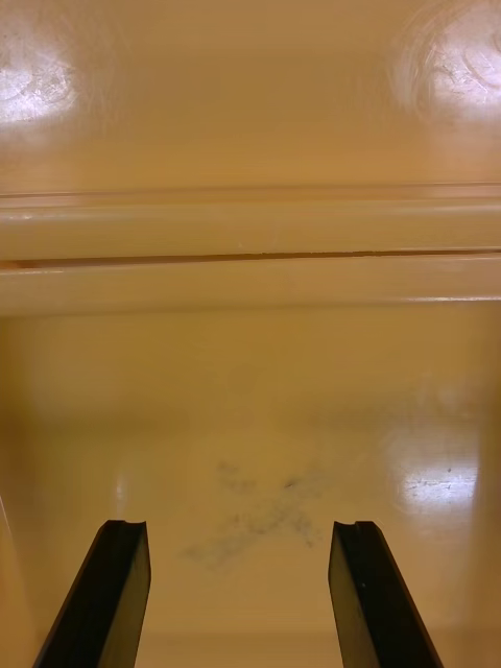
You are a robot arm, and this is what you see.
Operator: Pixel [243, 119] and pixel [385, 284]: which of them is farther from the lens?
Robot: pixel [243, 119]
